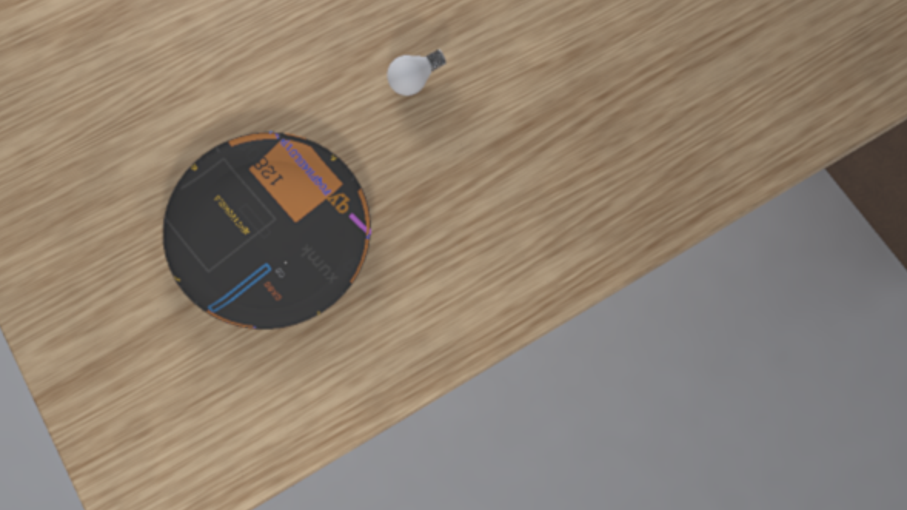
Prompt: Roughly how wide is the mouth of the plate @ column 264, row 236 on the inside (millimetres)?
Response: 180 mm

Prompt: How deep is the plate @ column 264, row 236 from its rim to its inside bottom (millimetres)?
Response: 16 mm

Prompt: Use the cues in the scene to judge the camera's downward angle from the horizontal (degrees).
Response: 72 degrees

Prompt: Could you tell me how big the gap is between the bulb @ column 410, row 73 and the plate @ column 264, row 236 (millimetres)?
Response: 85 mm

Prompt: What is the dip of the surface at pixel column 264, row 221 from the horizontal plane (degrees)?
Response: 0 degrees

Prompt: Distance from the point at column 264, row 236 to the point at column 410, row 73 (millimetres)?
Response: 199 mm

